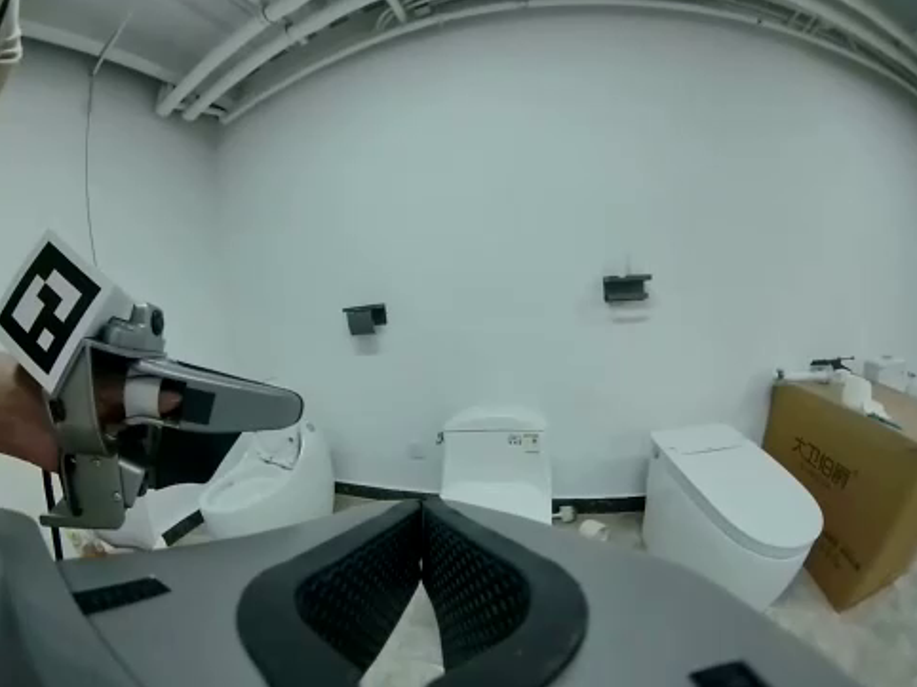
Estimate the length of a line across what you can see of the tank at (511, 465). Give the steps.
True span: about 36.9 cm
Opposite edges: (444, 465), (548, 465)
Span in pixels = 548 - 444 = 104 px
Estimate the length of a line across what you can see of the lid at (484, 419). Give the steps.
True span: about 32.9 cm
Opposite edges: (449, 419), (543, 419)
Span in pixels = 543 - 449 = 94 px
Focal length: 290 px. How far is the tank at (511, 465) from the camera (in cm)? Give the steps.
Distance = focal length * true span / span in pixels = 290 * 36.9 / 104 = 102.9 cm
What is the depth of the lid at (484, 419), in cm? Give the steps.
Distance = focal length * true span / span in pixels = 290 * 32.9 / 94 = 101.5 cm
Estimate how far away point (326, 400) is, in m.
1.542
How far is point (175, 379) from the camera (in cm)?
11.8
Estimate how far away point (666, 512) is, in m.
0.780
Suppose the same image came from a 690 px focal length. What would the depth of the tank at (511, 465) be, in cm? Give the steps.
Distance = focal length * true span / span in pixels = 690 * 36.9 / 104 = 244.8 cm
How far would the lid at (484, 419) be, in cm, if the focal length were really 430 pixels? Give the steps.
Distance = focal length * true span / span in pixels = 430 * 32.9 / 94 = 150.5 cm
